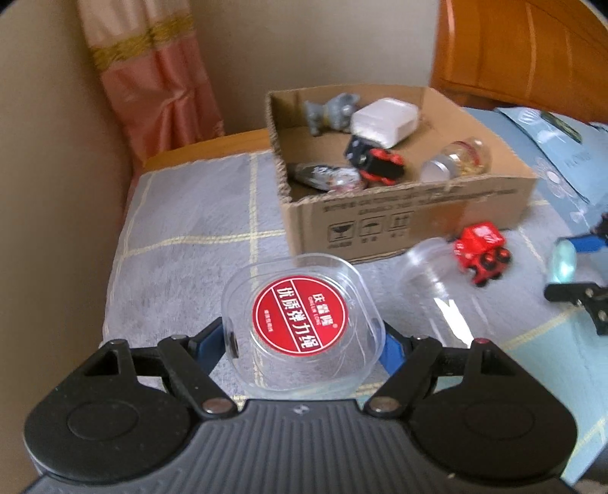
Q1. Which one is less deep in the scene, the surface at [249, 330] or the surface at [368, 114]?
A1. The surface at [249, 330].

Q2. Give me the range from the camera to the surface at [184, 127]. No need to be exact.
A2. 56 centimeters.

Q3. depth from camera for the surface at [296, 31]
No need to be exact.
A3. 65 centimeters.

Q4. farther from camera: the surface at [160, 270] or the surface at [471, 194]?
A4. The surface at [160, 270].

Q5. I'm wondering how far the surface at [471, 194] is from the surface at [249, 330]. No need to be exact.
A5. 20 centimeters.

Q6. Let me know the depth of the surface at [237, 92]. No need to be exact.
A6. 79 centimeters.

